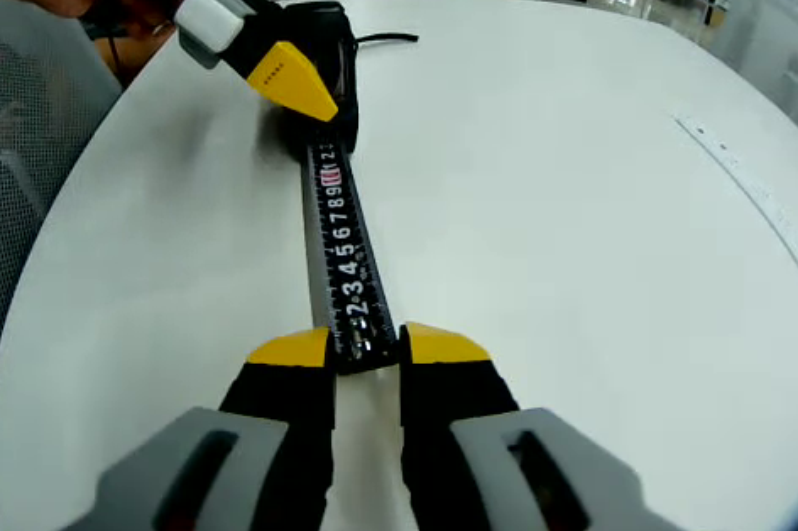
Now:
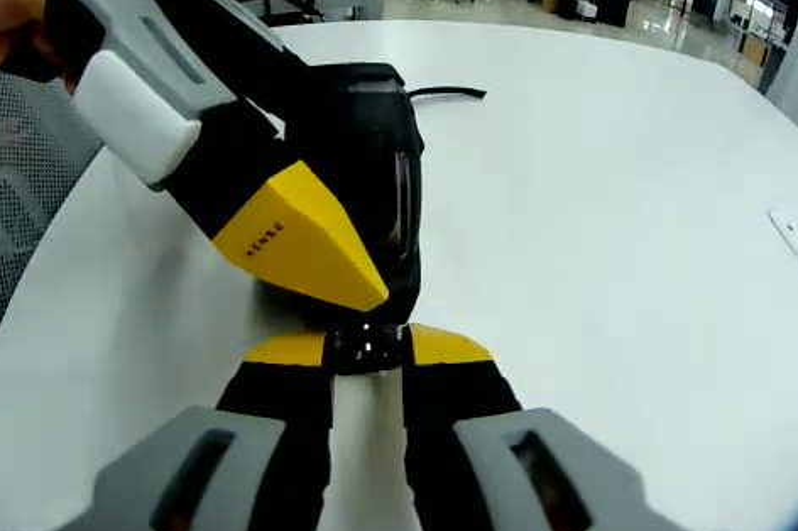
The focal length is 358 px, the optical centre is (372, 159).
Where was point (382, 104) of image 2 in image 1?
[333, 16]
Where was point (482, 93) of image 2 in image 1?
[420, 37]
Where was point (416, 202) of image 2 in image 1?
[352, 72]
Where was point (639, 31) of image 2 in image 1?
[603, 5]
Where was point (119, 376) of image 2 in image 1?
[158, 212]
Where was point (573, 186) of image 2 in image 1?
[481, 91]
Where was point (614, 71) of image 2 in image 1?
[540, 25]
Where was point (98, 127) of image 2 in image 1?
[189, 19]
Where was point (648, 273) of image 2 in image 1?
[538, 140]
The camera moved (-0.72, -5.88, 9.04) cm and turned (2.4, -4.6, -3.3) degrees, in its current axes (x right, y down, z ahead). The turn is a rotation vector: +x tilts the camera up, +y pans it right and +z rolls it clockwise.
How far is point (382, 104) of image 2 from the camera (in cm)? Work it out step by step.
Same point in image 1: (333, 16)
Lens distortion: too large to triangulate
Depth ≈ 11.0 cm
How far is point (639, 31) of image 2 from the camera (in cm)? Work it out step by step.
Same point in image 1: (603, 5)
Lens distortion: too large to triangulate
Depth ≈ 368.2 cm
